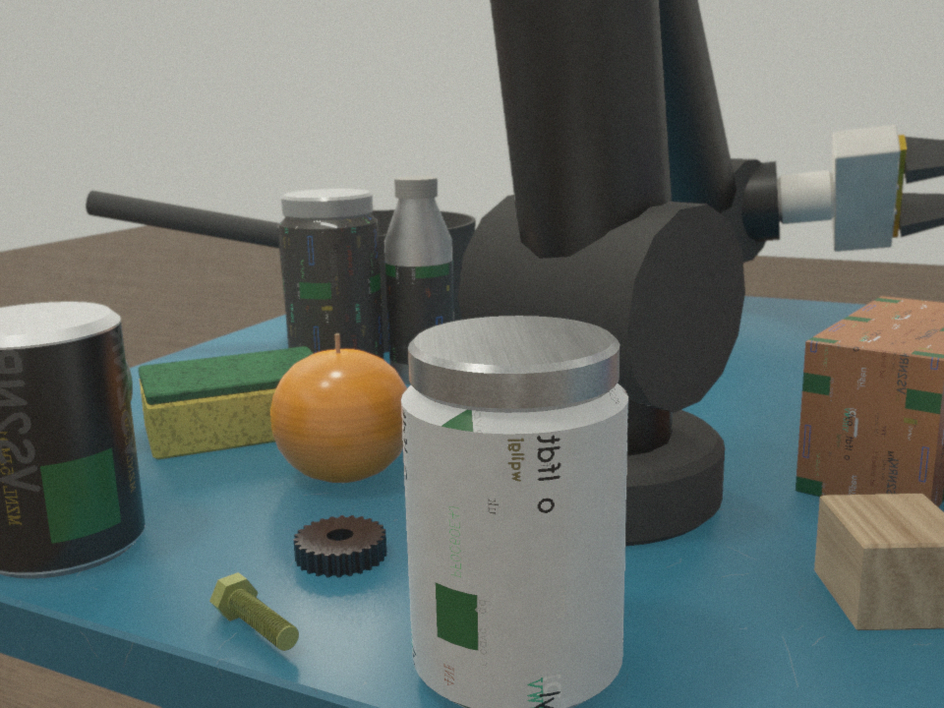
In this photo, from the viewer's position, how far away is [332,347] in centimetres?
66.6

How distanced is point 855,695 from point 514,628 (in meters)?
0.123

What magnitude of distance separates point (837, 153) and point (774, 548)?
0.490 meters

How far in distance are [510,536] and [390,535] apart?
171 mm

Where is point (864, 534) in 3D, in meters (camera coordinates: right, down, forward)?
(0.150, 0.069, 0.372)

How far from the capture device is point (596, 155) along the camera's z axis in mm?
413

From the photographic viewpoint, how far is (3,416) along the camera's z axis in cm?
40.5

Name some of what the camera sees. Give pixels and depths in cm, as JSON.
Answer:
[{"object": "jar", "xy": [331, 270], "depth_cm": 65.2}, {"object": "bolt", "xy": [250, 610], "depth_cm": 37.7}]

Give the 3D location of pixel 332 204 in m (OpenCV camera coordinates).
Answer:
(-0.092, -0.099, 0.644)

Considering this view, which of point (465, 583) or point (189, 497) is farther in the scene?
point (189, 497)

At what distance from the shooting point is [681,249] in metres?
0.426

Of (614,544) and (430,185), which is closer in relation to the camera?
(614,544)

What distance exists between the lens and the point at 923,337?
1.574 feet

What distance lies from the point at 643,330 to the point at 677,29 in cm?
23.0

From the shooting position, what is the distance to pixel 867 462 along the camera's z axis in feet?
1.557

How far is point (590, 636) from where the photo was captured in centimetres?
32.0

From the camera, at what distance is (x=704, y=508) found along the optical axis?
0.457 meters

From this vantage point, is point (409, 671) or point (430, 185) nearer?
point (409, 671)
